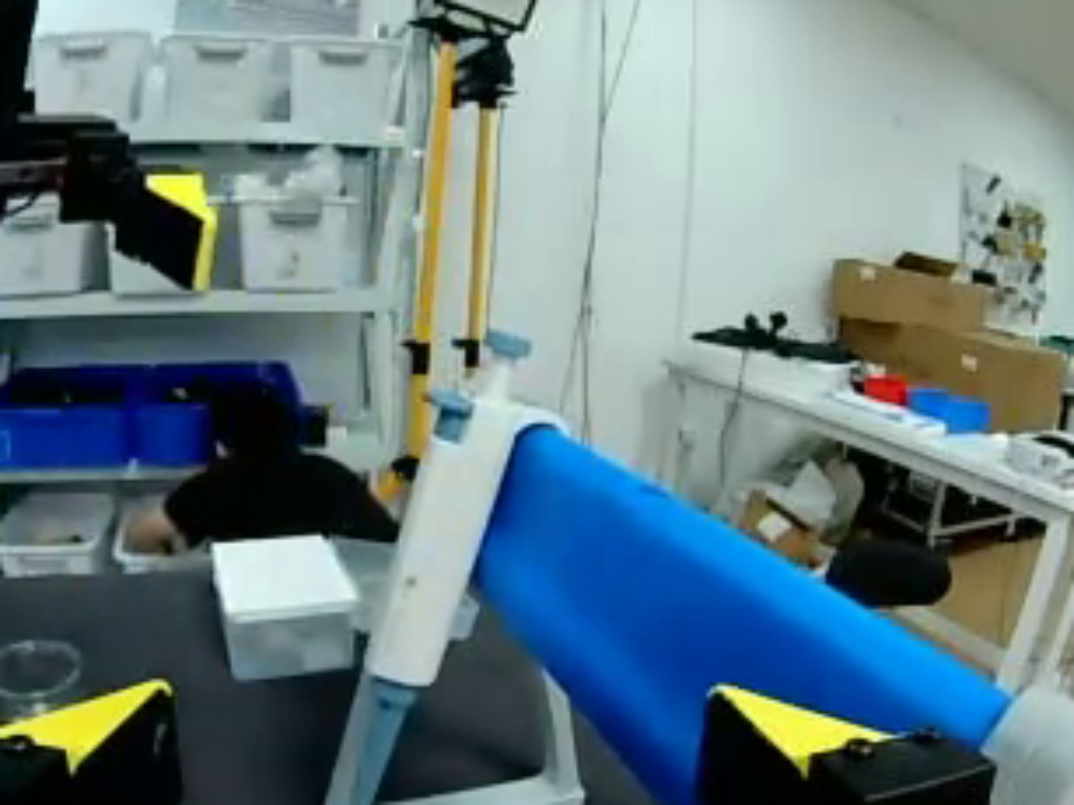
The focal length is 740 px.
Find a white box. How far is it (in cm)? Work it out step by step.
Pixel: (285, 589)
Edges: (222, 614), (354, 599)
Span in pixels = sqrt((354 - 222)^2 + (614 - 599)^2) = 133 px
Actual span: about 10.3 cm
Distance from the camera = focal length * actual span / span in pixels = 740 * 10.3 / 133 = 57.3 cm
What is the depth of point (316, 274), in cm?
174.6
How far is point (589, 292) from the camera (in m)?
2.589
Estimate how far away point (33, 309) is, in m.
1.541
